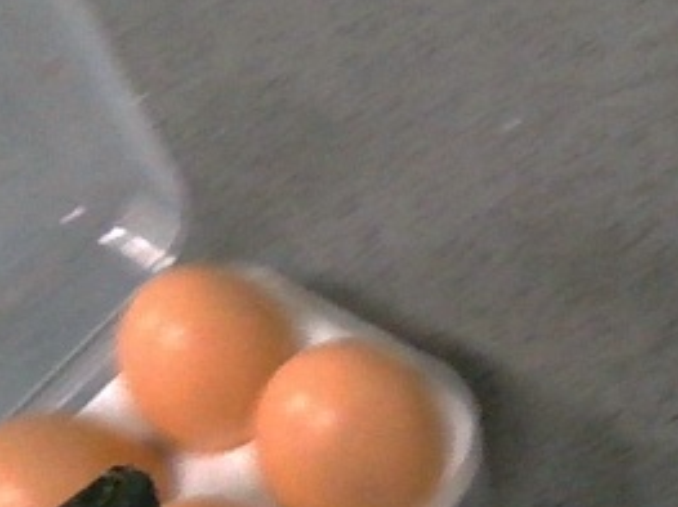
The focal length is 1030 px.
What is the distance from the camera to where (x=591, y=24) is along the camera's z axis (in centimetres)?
41.4

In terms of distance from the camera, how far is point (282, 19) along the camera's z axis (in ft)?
1.523

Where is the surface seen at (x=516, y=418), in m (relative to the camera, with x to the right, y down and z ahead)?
(0.051, 0.047, 0.288)

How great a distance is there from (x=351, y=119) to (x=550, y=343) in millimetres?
142

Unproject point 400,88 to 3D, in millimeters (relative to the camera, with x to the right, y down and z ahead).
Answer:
(25, -66, 412)

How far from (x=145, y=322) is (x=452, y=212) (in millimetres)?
131

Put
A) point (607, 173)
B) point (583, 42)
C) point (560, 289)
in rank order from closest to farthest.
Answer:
point (560, 289) < point (607, 173) < point (583, 42)

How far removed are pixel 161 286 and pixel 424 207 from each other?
0.393 feet

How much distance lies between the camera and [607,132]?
14.48 inches

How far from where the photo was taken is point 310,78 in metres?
0.431

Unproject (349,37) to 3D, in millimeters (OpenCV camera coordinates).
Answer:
(5, -93, 445)

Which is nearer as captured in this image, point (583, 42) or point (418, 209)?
point (418, 209)

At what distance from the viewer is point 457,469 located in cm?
24.6

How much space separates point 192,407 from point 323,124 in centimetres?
17.8

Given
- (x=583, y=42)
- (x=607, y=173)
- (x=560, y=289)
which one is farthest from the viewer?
(x=583, y=42)

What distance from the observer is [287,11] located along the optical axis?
1.530 ft

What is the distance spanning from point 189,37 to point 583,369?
25.8 centimetres

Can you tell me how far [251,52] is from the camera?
452 mm

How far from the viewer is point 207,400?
256mm

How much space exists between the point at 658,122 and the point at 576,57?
0.170 feet

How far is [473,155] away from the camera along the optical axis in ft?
1.230
